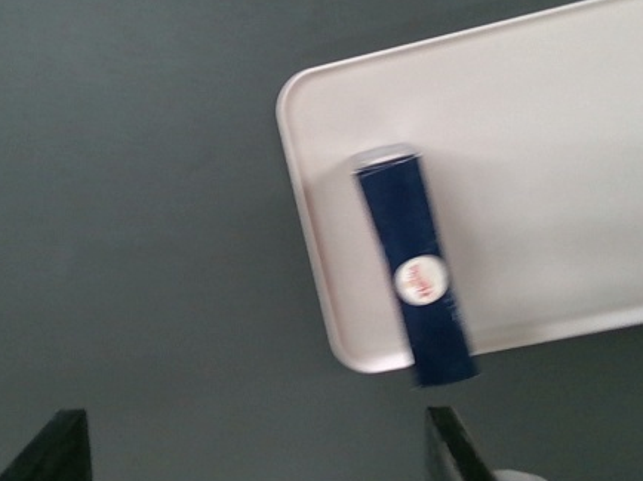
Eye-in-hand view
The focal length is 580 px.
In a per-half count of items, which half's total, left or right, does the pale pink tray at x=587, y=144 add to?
right
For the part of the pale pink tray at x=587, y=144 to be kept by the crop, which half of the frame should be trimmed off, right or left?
left
